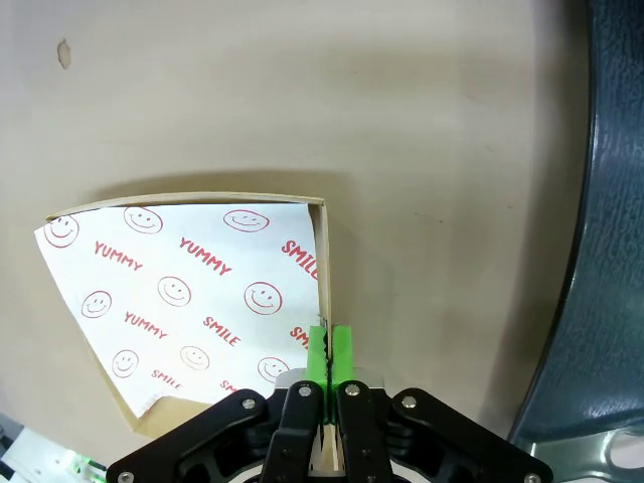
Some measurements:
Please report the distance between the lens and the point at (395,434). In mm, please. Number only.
93
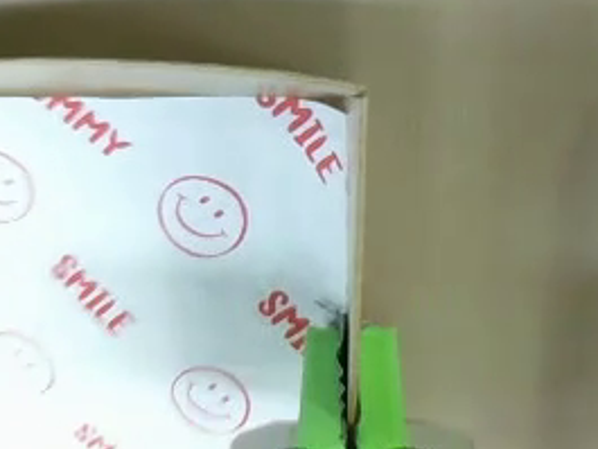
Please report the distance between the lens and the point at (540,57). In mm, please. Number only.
139
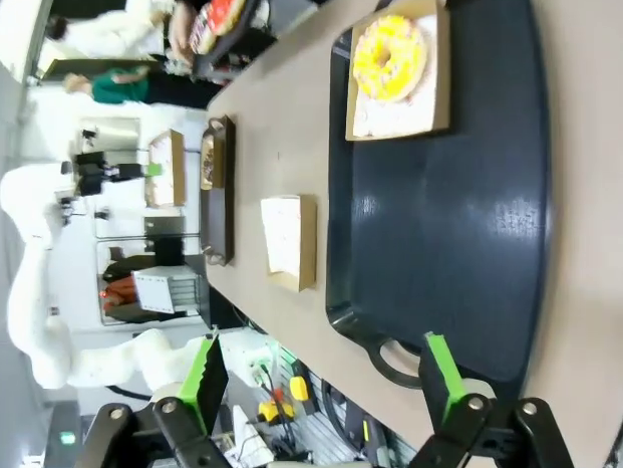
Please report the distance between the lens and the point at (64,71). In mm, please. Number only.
3492
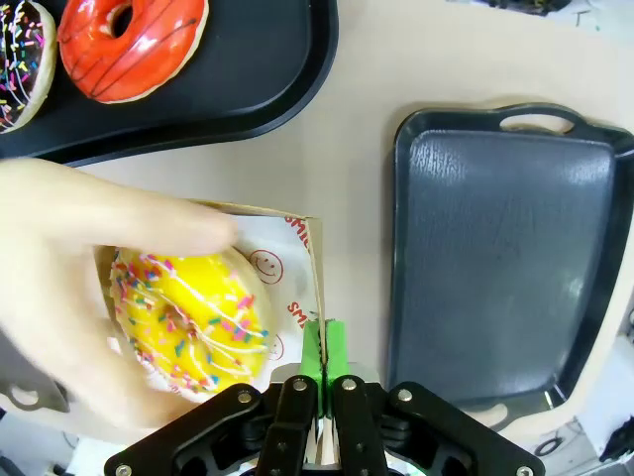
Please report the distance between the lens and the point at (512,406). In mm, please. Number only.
423
